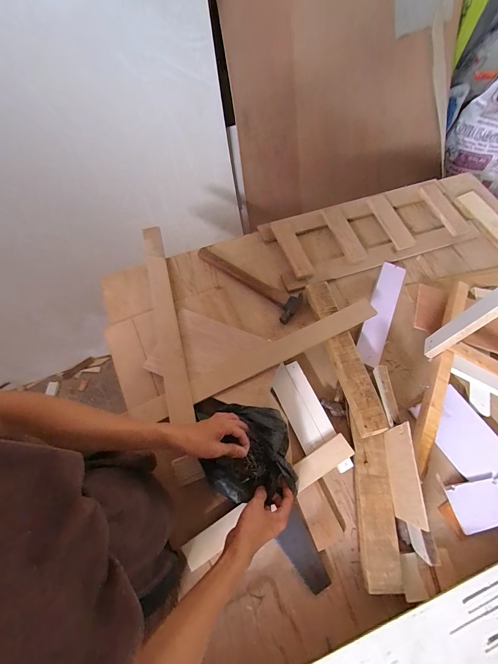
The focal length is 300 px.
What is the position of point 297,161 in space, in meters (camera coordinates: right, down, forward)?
(0.235, -0.820, 1.434)

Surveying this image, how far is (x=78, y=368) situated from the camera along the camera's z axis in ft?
4.71

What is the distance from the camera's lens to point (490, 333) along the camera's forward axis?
73.3 cm

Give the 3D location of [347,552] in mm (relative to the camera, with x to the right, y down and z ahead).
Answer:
(184, 414, 559)

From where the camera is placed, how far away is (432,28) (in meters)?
1.22

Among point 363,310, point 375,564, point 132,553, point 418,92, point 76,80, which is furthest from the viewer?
point 418,92

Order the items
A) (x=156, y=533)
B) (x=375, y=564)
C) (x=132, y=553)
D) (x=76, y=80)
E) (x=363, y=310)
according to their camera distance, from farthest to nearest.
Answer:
(x=76, y=80) > (x=363, y=310) > (x=375, y=564) > (x=156, y=533) > (x=132, y=553)

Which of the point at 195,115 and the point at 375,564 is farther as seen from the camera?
the point at 195,115

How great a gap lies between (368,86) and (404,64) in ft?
0.50

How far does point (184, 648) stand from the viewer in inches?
12.70

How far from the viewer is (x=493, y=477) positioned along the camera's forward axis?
1.953 ft

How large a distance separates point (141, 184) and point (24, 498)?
4.624 feet

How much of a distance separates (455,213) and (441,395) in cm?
61.7

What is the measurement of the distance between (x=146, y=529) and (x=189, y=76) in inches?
50.36

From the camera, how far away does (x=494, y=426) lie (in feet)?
2.15

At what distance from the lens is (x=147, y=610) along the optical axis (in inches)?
13.77

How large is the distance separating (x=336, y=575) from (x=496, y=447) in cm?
42.4

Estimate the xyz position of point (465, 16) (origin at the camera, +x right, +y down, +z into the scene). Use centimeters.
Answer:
(101.6, -147.9, 139.5)

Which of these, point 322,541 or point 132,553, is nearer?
point 132,553

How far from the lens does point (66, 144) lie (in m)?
1.14

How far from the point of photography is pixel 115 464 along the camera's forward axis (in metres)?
0.45

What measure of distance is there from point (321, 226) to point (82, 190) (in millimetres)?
1088
